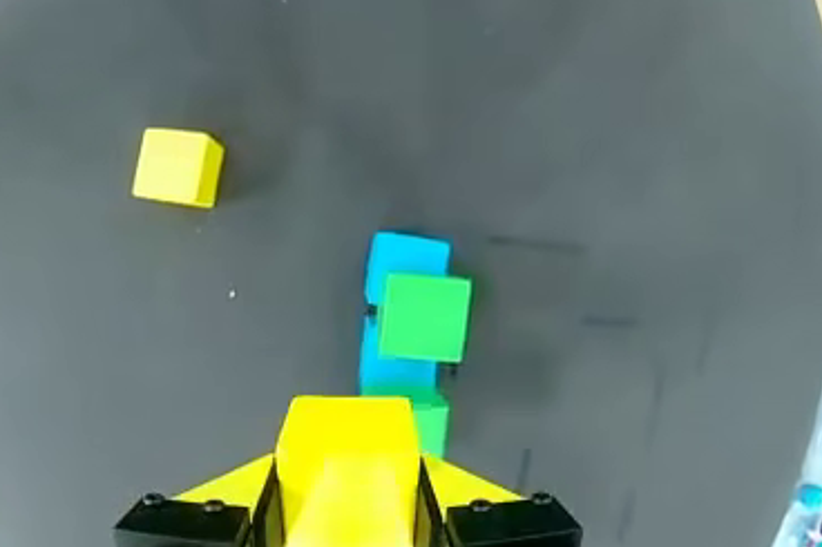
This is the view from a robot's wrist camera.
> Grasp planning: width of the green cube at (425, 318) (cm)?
I'd put it at 3.2 cm.
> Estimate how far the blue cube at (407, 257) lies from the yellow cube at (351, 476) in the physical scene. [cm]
About 11.3 cm, straight-line.
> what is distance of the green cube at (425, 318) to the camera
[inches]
6.5 in, roughly.
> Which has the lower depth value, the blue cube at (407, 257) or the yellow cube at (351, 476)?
The yellow cube.
